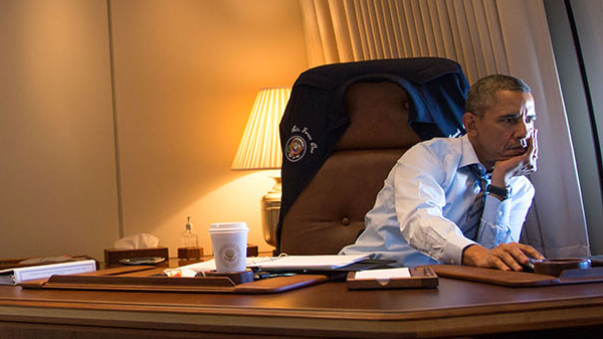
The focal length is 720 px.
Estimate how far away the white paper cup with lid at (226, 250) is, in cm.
136.6
